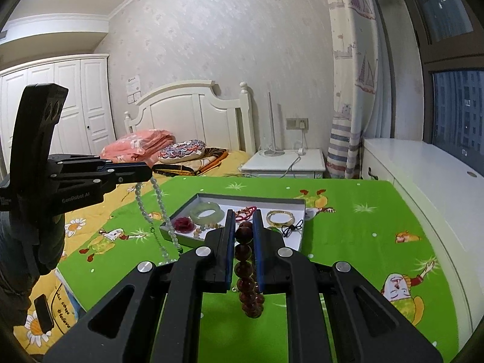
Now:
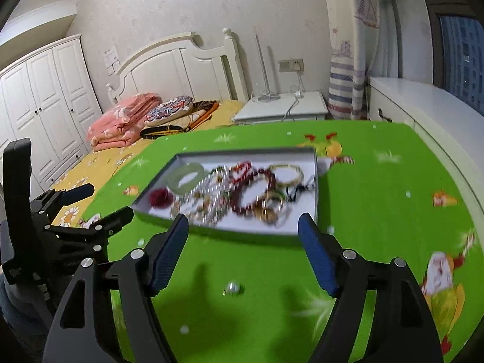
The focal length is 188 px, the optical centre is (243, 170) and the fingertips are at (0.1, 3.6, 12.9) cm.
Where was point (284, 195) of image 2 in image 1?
[279, 231]
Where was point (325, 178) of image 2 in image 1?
[311, 222]
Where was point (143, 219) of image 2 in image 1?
[168, 238]
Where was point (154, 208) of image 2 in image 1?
[177, 231]
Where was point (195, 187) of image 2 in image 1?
[212, 221]
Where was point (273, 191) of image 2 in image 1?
[271, 228]
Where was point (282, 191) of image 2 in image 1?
[278, 229]
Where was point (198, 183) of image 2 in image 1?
[214, 218]
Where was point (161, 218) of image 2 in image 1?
[188, 238]
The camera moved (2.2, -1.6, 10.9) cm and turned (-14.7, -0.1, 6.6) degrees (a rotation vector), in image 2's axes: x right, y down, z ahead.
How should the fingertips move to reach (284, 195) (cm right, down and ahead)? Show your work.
In image 1: (279, 231)
Lens distortion: too large to triangulate
Estimated depth: about 26.2 cm
Right of the camera = (x - centre x) * depth / focal length = (284 - 243) * 26.2 / 188 = 5.7 cm
Down from the camera = (y - centre y) * depth / focal length = (195 - 170) * 26.2 / 188 = 3.5 cm
From the fingertips = (right, down, depth) - fingertips = (5.7, 3.5, 26.2) - (0.1, 3.6, 12.9) = (5.6, -0.1, 13.3) cm
Between the fingers? no
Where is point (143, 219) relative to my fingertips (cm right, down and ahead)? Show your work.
In image 1: (168, 238)
Lens distortion: too large to triangulate
Estimated depth: about 28.3 cm
Right of the camera: about -17.3 cm
Down from the camera: about 8.5 cm
From the fingertips = (right, down, depth) - fingertips = (-17.3, 8.5, 28.3) - (0.1, 3.6, 12.9) = (-17.4, 4.9, 15.4) cm
Between the fingers? no
